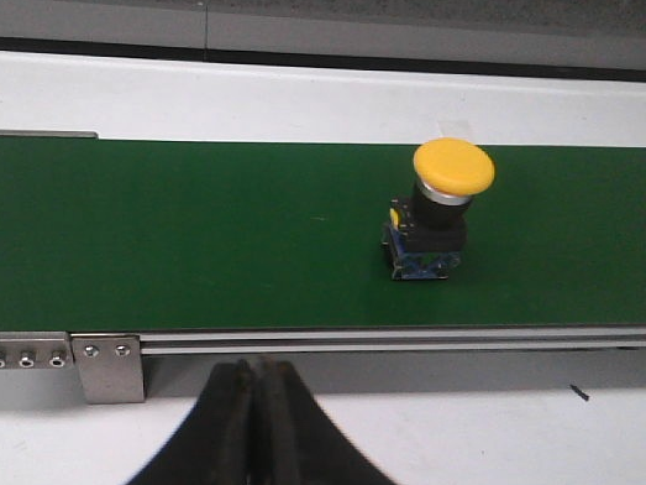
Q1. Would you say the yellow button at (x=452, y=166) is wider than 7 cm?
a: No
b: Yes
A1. a

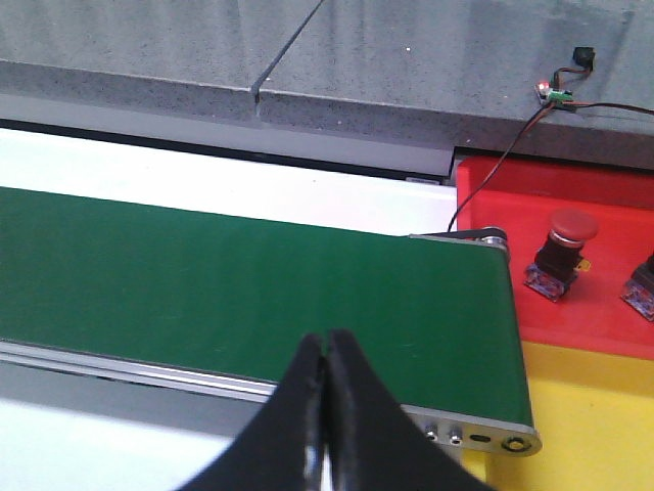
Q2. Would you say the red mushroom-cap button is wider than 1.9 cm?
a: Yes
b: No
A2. a

